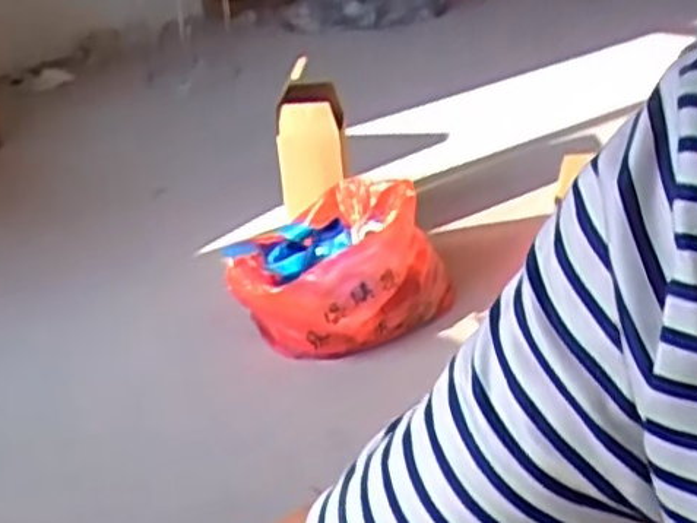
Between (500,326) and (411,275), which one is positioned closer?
(500,326)

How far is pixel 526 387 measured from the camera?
258mm

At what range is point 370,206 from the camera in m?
1.72

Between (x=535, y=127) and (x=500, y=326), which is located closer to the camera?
(x=500, y=326)

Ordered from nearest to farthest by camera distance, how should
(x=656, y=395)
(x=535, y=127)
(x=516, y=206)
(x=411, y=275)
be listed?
(x=656, y=395) → (x=411, y=275) → (x=516, y=206) → (x=535, y=127)

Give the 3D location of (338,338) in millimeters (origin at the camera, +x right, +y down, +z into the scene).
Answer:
(-18, 136, 1616)

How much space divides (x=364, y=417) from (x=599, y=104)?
151.9cm

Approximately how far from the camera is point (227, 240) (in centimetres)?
195.9

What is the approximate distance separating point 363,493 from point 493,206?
1815 mm

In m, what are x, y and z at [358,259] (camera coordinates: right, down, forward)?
(0.018, -0.004, 1.605)

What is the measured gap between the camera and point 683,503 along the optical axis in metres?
0.24

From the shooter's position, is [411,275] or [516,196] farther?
[516,196]

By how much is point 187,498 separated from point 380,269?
0.60 m

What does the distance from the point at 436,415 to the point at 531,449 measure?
0.118 feet

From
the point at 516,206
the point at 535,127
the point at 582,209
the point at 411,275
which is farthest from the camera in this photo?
the point at 535,127

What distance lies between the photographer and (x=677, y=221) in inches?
8.94

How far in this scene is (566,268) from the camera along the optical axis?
0.849 feet

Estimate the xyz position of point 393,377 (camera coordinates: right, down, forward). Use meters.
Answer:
(0.086, 0.220, 1.727)

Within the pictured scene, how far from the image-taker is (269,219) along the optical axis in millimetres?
2055

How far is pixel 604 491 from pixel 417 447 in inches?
2.35

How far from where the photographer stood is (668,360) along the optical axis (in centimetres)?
22.9

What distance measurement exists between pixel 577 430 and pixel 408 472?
0.195ft

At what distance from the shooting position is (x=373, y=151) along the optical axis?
7.404 feet
